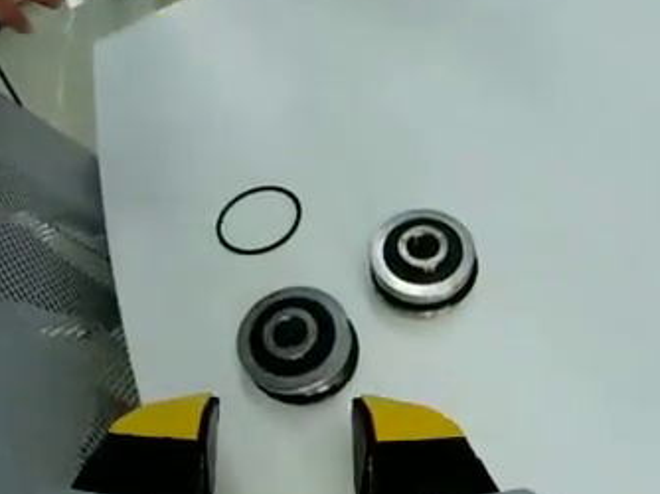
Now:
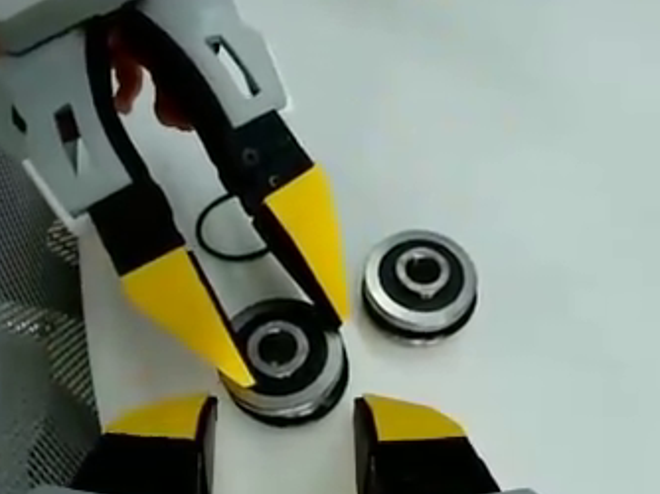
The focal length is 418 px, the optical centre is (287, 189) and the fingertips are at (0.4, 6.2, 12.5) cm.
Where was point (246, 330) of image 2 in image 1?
[261, 319]
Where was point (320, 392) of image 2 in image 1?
[332, 370]
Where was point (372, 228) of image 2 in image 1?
[375, 212]
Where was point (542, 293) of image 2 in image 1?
[541, 259]
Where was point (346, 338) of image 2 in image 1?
[355, 317]
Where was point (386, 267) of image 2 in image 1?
[389, 246]
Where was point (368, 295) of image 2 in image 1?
[375, 273]
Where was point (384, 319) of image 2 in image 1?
[390, 294]
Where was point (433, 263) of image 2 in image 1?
[432, 239]
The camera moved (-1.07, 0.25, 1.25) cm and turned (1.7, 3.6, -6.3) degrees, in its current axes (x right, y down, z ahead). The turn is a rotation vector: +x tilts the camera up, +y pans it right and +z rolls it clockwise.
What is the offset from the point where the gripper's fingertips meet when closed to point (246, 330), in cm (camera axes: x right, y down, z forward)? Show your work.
Same point in image 1: (261, 319)
Lens distortion: small
With the camera's turn undone = (261, 319) rotated by (-1.7, -3.6, 6.3) degrees = (219, 329)
Shift in x = 219 - 246 = -27 px
Pixels from centre = 219 - 287 = -68 px
Depth = (focal length × move right - pixels from centre × move ahead) / shift = (418 × (-1.07) - (-68) × 1.25) / (-27) = (-447.26 - (-85)) / (-27) = -362.26 / (-27) = 13.4 cm
Right of the camera ≈ -1.4 cm
Down from the camera ≈ 4.7 cm
Offset = (right, down, depth) - fingertips = (-1.4, 4.7, 13.4) - (0.4, 6.2, 12.5) = (-1.8, -1.5, 0.9) cm
Would closing now pinch that exact spot? maybe
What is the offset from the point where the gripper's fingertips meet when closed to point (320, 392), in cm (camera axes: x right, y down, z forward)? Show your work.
Same point in image 1: (332, 370)
Lens distortion: noticeable, but triangulation still works here
With the camera's turn undone = (332, 370) rotated by (-1.7, -3.6, 6.3) degrees = (285, 387)
Shift in x = 285 - 320 = -35 px
Pixels from centre = 285 - 287 = -2 px
Depth = (focal length × move right - pixels from centre × move ahead) / shift = (418 × (-1.07) - (-2) × 1.25) / (-35) = (-447.26 - (-2.5)) / (-35) = -444.76 / (-35) = 12.7 cm
Right of the camera ≈ 1.1 cm
Down from the camera ≈ 6.7 cm
Offset = (right, down, depth) - fingertips = (1.1, 6.7, 12.7) - (0.4, 6.2, 12.5) = (0.7, 0.5, 0.2) cm
Would closing now pinch that exact spot? yes
